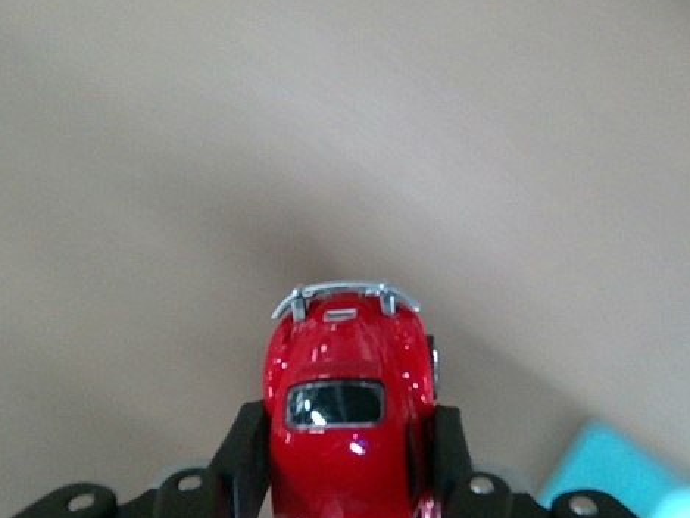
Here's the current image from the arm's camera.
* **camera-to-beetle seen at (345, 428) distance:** 129 millimetres
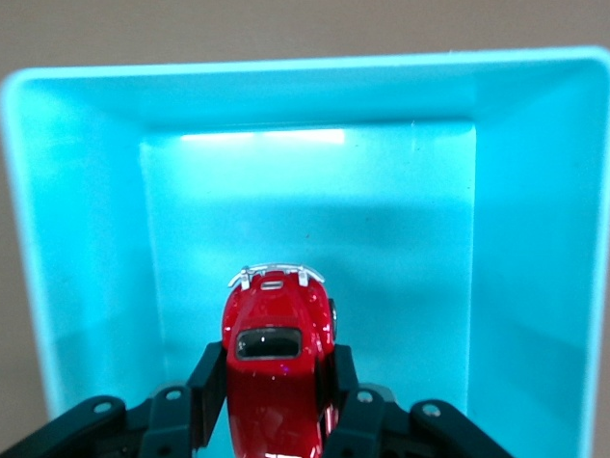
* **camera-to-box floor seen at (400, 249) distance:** 250 millimetres
